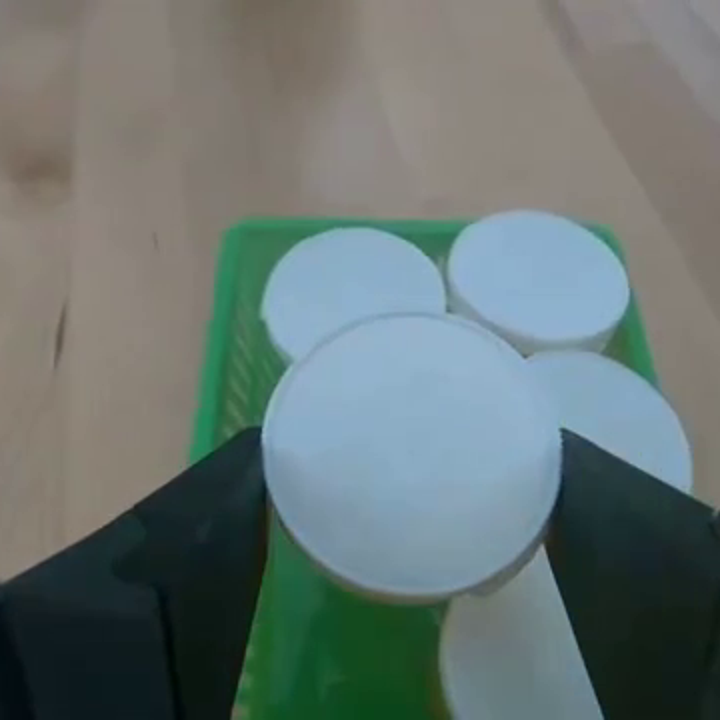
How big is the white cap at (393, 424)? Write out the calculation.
True span ≈ 4.4 cm
Endpoints: (342, 330), (480, 585)
Span in pixels = √((480 - 342)² + (585 - 330)²) = 290 px
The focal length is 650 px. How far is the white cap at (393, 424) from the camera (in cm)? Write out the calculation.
Depth = focal length × true span / span in pixels = 650 × 4.4 / 290 = 9.9 cm
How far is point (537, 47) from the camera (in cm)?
31.9
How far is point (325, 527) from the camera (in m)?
0.094
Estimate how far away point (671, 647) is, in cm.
6.7
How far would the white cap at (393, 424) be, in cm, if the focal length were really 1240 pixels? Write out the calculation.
Depth = focal length × true span / span in pixels = 1240 × 4.4 / 290 = 18.8 cm
